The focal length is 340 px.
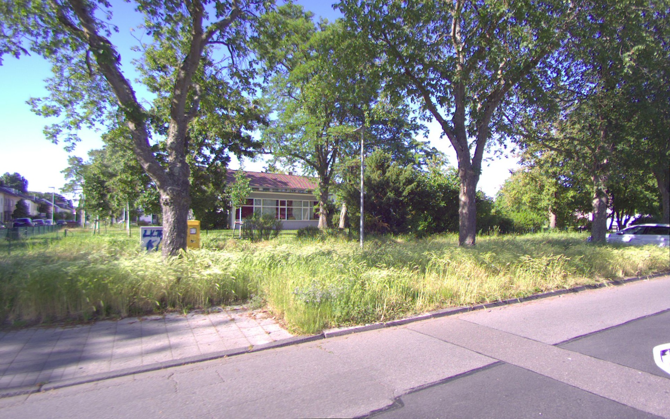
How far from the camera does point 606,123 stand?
15127 millimetres

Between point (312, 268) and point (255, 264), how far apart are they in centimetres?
117

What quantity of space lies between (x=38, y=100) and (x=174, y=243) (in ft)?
15.6

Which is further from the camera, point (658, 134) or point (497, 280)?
point (658, 134)

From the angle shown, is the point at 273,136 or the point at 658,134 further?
the point at 273,136

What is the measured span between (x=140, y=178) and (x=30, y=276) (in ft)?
34.9

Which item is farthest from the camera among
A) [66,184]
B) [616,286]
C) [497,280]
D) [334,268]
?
[66,184]

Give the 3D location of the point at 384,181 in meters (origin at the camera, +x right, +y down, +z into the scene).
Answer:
(2.80, -1.78, 20.69)

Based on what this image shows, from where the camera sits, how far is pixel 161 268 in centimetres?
584

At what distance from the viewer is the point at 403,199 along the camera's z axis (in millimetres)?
21637

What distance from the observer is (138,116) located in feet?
19.6

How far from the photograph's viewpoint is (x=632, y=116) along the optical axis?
46.5 feet

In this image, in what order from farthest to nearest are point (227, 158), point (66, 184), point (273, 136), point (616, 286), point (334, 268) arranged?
1. point (66, 184)
2. point (273, 136)
3. point (227, 158)
4. point (616, 286)
5. point (334, 268)

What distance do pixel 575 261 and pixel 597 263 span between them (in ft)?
3.57

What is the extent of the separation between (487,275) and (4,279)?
827 cm

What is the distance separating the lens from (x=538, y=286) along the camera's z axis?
753 cm

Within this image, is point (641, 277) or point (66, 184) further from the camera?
point (66, 184)

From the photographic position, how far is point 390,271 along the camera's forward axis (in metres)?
6.18

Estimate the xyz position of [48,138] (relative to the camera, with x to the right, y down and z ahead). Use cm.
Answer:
(-658, -160, 782)

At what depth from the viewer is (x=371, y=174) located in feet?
73.1

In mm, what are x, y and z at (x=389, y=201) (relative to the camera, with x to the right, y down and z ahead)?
(3214, -620, 21093)

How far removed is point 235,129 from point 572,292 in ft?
47.0

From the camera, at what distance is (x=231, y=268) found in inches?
254
